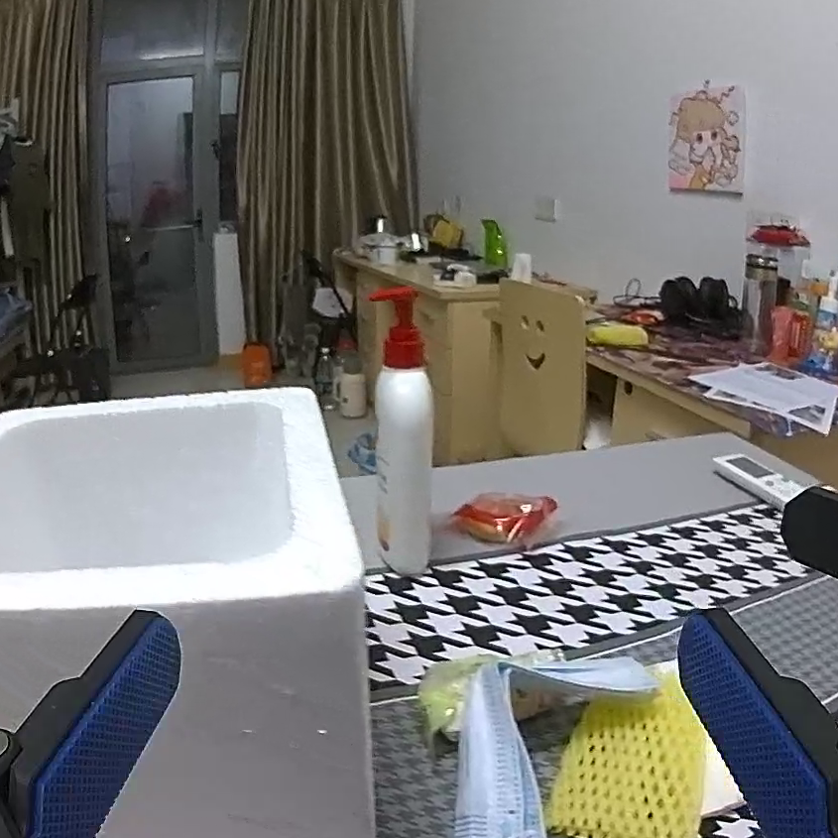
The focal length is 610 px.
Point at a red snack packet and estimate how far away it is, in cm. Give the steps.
Pixel: (497, 518)
Edge pixels: (453, 516), (546, 521)
Apparent size = √((546 − 453)² + (521 − 516)²) = 93 px
Real size ≈ 7.4 cm
Depth = focal length × real size ÷ apparent size = 610 × 7.4 ÷ 93 = 48.5 cm
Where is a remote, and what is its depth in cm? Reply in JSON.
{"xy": [739, 468], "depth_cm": 58.0}
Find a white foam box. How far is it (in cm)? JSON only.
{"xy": [193, 509], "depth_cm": 29.7}
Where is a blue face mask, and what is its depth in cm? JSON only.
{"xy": [497, 800], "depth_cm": 22.4}
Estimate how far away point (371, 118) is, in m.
3.485
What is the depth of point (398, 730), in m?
0.298
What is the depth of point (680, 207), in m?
1.576
